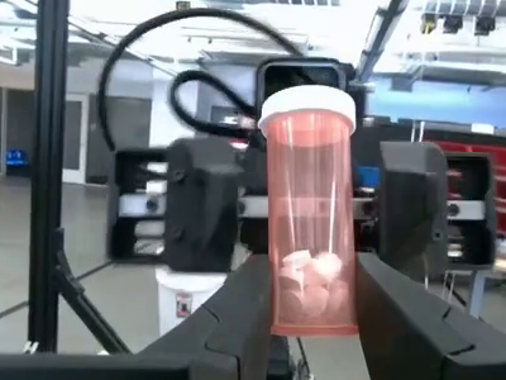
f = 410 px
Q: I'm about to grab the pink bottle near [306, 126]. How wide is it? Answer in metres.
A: approximately 0.021 metres
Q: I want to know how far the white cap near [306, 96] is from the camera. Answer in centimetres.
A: approximately 10.4 centimetres
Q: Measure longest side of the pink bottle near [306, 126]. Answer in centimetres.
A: approximately 6.1 centimetres
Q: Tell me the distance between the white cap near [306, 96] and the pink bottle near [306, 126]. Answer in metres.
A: approximately 0.007 metres
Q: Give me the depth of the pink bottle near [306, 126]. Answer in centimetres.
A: approximately 10.4 centimetres
